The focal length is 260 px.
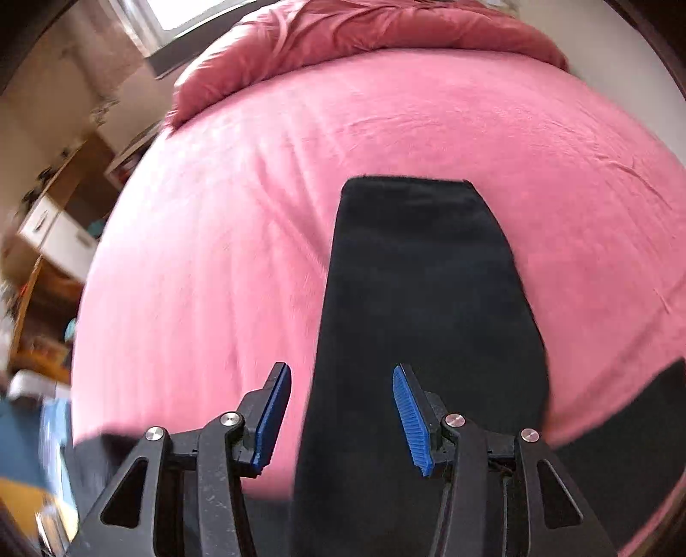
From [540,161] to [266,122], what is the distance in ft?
1.499

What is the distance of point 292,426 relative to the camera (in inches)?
6.88

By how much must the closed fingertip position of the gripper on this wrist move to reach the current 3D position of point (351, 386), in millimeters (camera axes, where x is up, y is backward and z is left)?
(-23, -44, -7)

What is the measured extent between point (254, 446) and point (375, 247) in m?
0.176

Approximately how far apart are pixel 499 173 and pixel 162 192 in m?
0.557

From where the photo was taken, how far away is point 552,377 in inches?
5.64

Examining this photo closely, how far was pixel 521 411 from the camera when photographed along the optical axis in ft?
0.420

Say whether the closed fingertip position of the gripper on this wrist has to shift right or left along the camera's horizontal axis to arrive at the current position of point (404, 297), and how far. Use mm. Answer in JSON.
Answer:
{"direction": "right", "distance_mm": 47}

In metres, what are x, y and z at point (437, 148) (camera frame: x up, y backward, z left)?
(0.181, -0.265, -0.118)

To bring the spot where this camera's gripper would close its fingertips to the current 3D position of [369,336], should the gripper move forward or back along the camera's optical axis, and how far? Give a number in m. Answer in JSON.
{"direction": "forward", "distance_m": 0.055}

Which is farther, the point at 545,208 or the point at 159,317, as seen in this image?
the point at 159,317

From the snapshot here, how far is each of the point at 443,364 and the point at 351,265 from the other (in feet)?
0.339

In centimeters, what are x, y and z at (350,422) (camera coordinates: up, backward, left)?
(-8.2, -16.2, -0.8)

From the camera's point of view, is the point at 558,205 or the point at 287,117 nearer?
the point at 558,205

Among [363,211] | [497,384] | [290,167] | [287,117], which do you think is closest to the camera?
[497,384]

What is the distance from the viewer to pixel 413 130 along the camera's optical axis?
0.291 m

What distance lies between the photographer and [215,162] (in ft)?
1.244

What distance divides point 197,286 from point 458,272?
254 mm

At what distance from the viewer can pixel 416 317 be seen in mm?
181

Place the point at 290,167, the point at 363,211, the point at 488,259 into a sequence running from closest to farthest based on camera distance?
1. the point at 488,259
2. the point at 363,211
3. the point at 290,167

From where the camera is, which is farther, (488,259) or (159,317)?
(159,317)

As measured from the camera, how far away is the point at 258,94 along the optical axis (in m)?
0.526

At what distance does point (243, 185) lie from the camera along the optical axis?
31.4 centimetres

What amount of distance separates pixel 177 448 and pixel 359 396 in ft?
0.415

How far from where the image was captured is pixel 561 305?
0.161 m

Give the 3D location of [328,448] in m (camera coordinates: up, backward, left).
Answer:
(-0.099, -0.156, 0.007)

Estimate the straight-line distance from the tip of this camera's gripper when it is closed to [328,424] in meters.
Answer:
0.059
